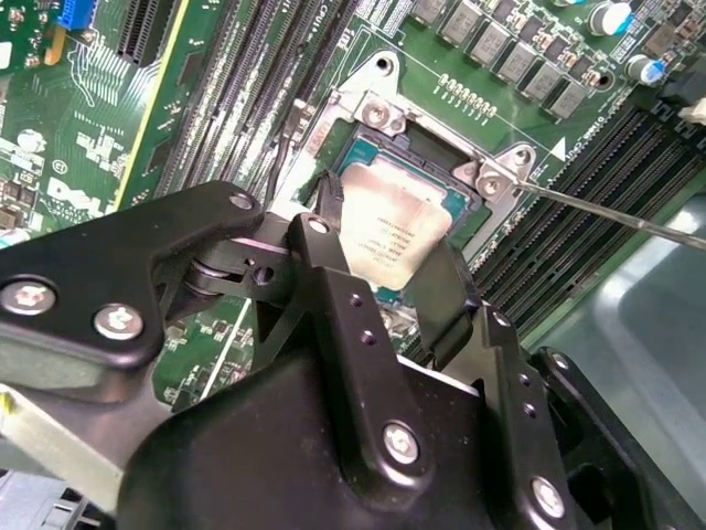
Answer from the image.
Prompt: How far apart, point to point, are the spot at pixel (651, 239) and the spot at pixel (563, 86)?
A) 74 mm
B) 116 mm
C) 183 mm
Response: A

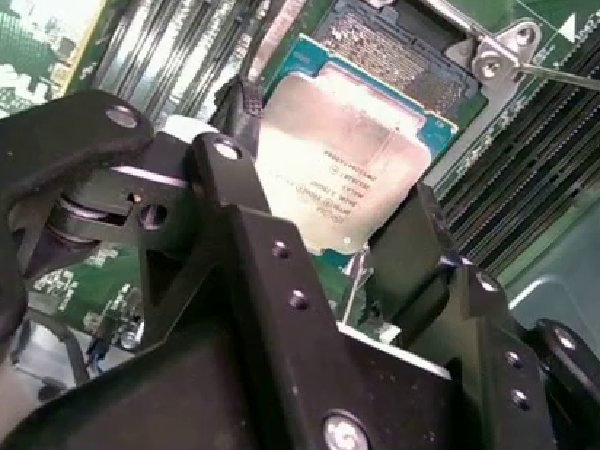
Prompt: How far apart, point to point, are the spot at pixel (555, 48) and the spot at pixel (13, 48)?
A) 78 mm
B) 167 mm
Response: B

